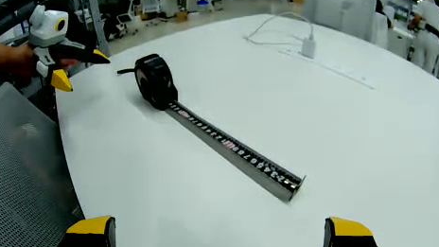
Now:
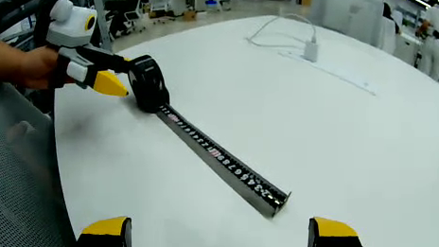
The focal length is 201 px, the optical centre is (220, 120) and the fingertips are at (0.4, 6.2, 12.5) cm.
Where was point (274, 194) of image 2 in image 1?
[290, 179]
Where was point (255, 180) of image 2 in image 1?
[271, 167]
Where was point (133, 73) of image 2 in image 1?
[142, 71]
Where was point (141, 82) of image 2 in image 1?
[150, 80]
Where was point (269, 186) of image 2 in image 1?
[284, 173]
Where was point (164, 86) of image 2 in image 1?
[172, 84]
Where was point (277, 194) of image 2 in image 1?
[293, 179]
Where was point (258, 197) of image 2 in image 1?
[275, 183]
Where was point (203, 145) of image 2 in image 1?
[217, 138]
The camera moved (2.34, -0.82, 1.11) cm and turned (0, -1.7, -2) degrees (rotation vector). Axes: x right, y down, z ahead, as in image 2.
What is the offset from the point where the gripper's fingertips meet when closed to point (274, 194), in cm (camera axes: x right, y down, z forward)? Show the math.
In image 1: (290, 179)
Lens distortion: small
With the camera's turn undone = (290, 179) rotated by (0, 1.7, 2) degrees = (295, 182)
Disparity in x = 295 - 274 = 21 px
Pixels from centre = 295 - 220 = 75 px
Depth = (focal length * move right - pixels from centre * move ahead) / disparity = (201 * 2.34 - 75 * 1.11) / 21 = (470.34 - 83.25) / 21 = 387.09 / 21 = 18.4 cm
Right of the camera ≈ 5.4 cm
Down from the camera ≈ 7.4 cm
Offset = (right, down, depth) - fingertips = (5.4, 7.4, 18.4) - (0.4, 6.2, 12.5) = (5.0, 1.2, 5.9) cm
Between the fingers? no
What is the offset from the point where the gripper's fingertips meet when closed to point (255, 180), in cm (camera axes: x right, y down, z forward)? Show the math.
In image 1: (271, 167)
Lens distortion: small
With the camera's turn undone = (271, 167) rotated by (0, 1.7, 2) degrees = (276, 169)
Disparity in x = 276 - 255 = 21 px
Pixels from centre = 276 - 220 = 56 px
Depth = (focal length * move right - pixels from centre * move ahead) / disparity = (201 * 2.34 - 56 * 1.11) / 21 = (470.34 - 62.16) / 21 = 408.18 / 21 = 19.4 cm
Right of the camera ≈ 3.6 cm
Down from the camera ≈ 6.1 cm
Offset = (right, down, depth) - fingertips = (3.6, 6.1, 19.4) - (0.4, 6.2, 12.5) = (3.2, -0.1, 6.9) cm
Between the fingers? no
